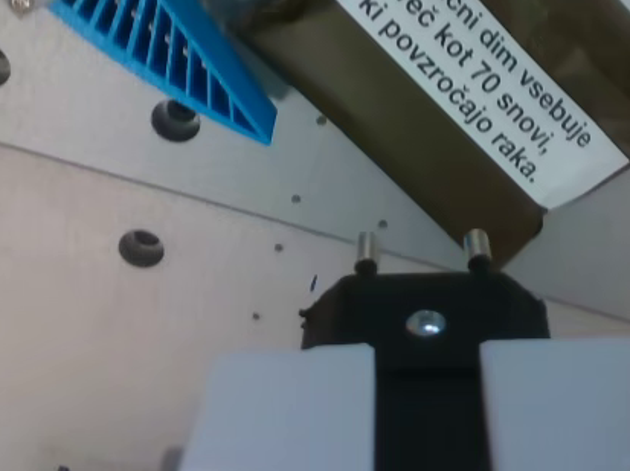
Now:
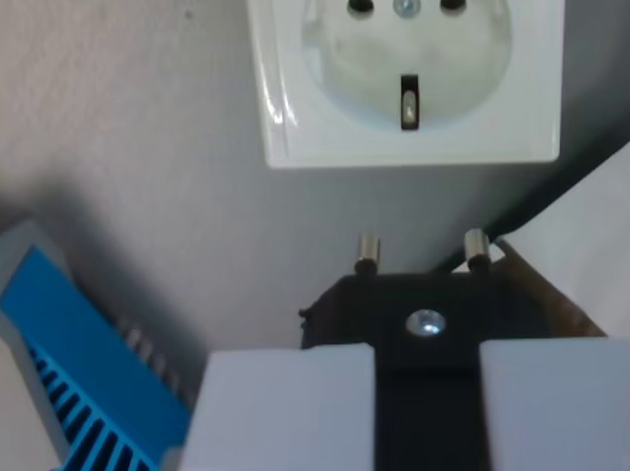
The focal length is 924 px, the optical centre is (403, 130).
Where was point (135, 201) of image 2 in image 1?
out of view
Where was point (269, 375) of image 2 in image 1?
on the gripper
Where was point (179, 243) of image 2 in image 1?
out of view
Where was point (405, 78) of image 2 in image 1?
out of view
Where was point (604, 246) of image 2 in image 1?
out of view
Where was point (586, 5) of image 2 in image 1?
out of view
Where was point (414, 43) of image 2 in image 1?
out of view
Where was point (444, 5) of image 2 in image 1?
out of view
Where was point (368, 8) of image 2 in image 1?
out of view
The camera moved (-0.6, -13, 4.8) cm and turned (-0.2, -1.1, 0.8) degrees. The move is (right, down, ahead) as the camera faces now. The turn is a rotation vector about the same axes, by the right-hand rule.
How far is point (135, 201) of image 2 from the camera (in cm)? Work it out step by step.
Same point in image 1: out of view, so can't triangulate
Depth by eye ≈ 24.7 cm
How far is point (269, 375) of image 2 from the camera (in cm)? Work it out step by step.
Same point in image 1: it moves with the camera, so can't triangulate
Depth by eye ≈ 10.1 cm
